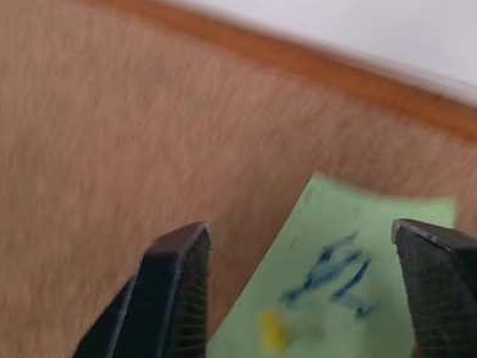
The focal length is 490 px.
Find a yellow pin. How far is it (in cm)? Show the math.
Position in the image: (275, 337)
Edge pixels: (272, 309), (276, 352)
Span in pixels = sqrt((276 - 272)^2 + (352 - 309)^2) = 43 px
Physical span: about 1.3 cm
Depth = focal length * physical span / span in pixels = 490 * 1.3 / 43 = 14.8 cm
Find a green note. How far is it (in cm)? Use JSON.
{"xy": [328, 273], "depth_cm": 15.3}
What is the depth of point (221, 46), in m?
0.222
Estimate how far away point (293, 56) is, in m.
0.214
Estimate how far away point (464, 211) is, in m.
0.163
